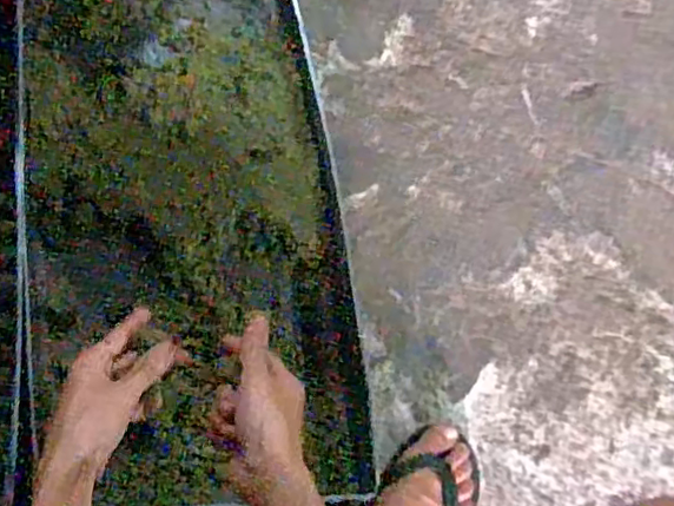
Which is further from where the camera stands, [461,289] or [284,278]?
[461,289]

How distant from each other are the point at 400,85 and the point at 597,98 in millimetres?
276

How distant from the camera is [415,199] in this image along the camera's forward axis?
3.042ft

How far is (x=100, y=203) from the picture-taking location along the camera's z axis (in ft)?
2.552

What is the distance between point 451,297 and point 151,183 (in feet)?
1.277

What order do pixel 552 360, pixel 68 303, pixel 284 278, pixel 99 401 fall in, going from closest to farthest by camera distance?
pixel 99 401 → pixel 68 303 → pixel 284 278 → pixel 552 360

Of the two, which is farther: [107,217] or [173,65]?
[173,65]

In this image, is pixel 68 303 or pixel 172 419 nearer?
pixel 172 419

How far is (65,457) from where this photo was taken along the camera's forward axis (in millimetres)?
470

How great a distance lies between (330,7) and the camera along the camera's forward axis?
39.44 inches

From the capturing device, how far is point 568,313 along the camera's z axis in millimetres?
924

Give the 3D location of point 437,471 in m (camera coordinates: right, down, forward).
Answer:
(0.100, 0.231, 0.764)

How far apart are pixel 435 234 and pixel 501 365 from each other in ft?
0.577

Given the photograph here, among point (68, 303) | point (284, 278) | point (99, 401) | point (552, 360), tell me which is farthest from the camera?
point (552, 360)

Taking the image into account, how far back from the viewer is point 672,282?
3.179 feet

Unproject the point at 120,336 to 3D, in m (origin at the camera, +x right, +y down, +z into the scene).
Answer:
(-0.181, 0.070, 0.555)

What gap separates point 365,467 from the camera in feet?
2.471

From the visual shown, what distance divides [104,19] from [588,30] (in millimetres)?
689

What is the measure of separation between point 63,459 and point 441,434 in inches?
17.62

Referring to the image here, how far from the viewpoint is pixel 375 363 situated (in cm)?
83.5

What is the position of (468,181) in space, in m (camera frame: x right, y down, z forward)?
(0.160, -0.091, 0.959)

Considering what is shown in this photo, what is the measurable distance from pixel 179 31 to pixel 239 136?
186mm

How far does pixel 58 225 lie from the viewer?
74.6cm
